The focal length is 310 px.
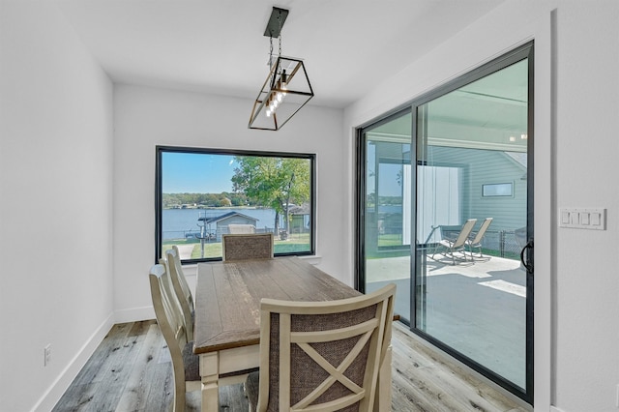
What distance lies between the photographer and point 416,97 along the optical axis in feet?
9.61

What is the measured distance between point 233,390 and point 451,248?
6.60 ft

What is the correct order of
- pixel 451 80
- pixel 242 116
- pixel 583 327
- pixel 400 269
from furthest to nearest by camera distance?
pixel 242 116 > pixel 400 269 > pixel 451 80 > pixel 583 327

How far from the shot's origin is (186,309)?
2.06m

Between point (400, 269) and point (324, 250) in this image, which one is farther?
point (324, 250)

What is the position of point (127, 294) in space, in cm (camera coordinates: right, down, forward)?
(-201, 97, 343)

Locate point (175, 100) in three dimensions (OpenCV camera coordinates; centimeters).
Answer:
(-155, -122, 361)

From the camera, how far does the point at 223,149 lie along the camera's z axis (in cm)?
382

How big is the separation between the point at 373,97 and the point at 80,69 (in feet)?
9.24

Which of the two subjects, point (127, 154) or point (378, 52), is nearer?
point (378, 52)

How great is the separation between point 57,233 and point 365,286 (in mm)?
3187

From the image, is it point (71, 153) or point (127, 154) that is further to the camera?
point (127, 154)

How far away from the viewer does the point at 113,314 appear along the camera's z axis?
3.35 m

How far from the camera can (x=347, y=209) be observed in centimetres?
423

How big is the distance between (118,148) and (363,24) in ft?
9.22

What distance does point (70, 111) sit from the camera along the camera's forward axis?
2.29 meters

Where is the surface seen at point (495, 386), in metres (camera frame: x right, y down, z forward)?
(1.30, 1.26, 2.18)

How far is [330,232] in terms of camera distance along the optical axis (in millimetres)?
4312

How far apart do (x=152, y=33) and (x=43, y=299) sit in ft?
6.63

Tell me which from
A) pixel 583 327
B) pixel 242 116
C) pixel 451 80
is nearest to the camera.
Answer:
pixel 583 327

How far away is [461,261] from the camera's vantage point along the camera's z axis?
255 cm

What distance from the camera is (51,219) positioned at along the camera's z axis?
2.01 m

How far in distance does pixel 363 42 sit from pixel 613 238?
211 cm
